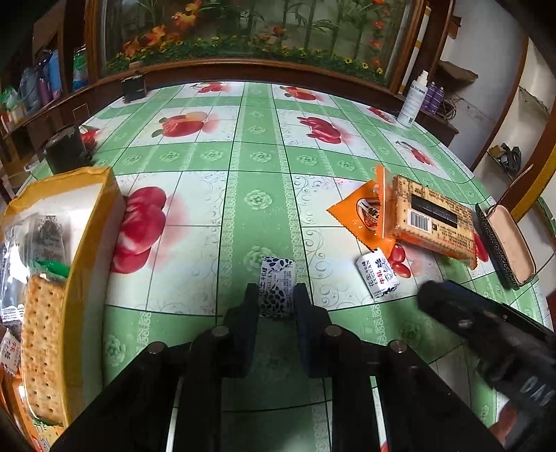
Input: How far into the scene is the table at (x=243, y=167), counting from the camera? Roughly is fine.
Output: Its depth is about 8 inches.
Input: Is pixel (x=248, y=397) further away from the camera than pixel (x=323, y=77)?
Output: no
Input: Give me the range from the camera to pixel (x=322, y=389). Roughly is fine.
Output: 4 inches.
